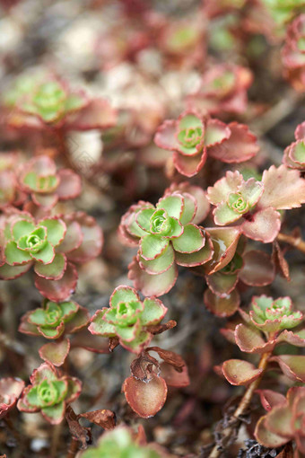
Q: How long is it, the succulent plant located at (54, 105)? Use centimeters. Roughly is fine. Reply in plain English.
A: The physical length of the succulent plant located at (54, 105) comes to roughly 4 centimeters.
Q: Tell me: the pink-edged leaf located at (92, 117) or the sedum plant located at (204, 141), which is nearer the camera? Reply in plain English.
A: Weighing the pink-edged leaf located at (92, 117) against the sedum plant located at (204, 141) for camera distance, the nearer is the sedum plant.
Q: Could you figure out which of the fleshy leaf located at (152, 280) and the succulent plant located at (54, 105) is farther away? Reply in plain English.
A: Between the fleshy leaf located at (152, 280) and the succulent plant located at (54, 105), the greater distance from the camera belongs to the succulent plant.
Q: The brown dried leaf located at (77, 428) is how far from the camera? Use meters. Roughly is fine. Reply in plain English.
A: The range from the camera to the brown dried leaf located at (77, 428) is 0.22 meters.
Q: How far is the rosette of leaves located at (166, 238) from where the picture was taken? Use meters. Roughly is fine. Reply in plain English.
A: The rosette of leaves located at (166, 238) appears at a camera distance of 0.23 meters.
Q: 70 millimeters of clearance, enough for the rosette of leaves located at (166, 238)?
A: yes
